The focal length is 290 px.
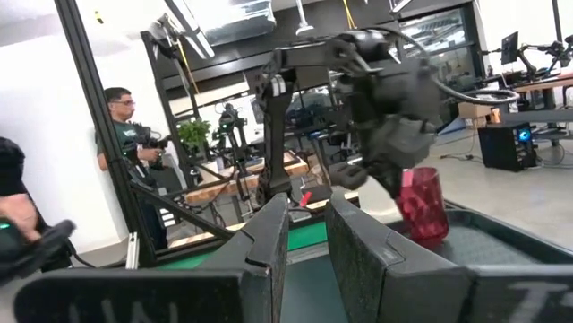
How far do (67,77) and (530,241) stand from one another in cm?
432.1

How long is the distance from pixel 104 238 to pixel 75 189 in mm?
682

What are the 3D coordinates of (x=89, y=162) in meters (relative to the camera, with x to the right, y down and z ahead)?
(-2.359, 0.014, 3.496)

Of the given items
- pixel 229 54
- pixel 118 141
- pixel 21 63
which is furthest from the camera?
pixel 229 54

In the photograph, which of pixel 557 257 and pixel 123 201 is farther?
pixel 123 201

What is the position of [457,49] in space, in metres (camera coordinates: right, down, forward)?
(2.839, -1.843, 4.765)

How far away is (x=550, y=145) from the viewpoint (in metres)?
3.444

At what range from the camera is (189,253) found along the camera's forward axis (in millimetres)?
798

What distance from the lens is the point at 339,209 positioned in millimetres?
89

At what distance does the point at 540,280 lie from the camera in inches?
1.39

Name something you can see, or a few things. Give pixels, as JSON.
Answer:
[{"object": "person", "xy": [121, 126]}]

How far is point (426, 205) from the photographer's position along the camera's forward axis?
0.520 meters

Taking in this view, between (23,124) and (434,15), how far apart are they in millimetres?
5988

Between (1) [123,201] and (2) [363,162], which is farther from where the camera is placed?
(1) [123,201]

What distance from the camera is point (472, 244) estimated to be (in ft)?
1.614

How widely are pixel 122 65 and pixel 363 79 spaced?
12.527 ft

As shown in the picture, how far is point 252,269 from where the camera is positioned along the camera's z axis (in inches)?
2.25

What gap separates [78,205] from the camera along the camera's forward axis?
3524 mm
